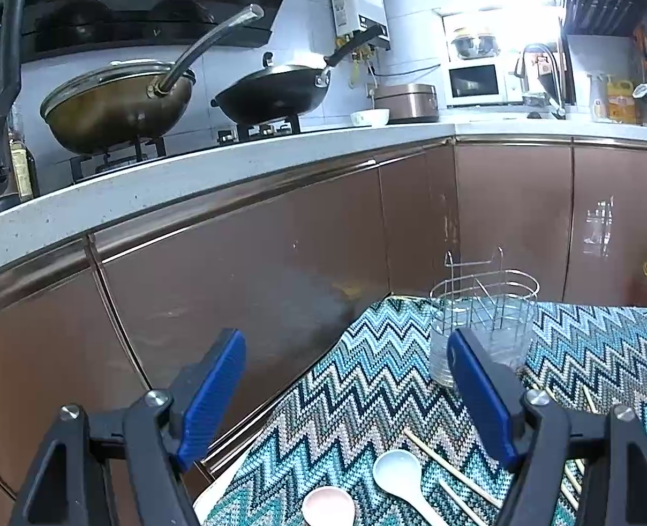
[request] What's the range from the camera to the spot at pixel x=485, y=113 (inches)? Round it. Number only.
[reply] 56
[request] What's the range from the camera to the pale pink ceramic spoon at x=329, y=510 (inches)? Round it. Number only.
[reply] 10
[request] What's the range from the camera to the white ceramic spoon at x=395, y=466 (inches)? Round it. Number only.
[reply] 11
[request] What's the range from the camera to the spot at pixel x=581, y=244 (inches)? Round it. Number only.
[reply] 36
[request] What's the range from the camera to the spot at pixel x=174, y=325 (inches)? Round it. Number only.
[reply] 14
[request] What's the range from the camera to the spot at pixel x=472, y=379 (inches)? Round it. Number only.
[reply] 4
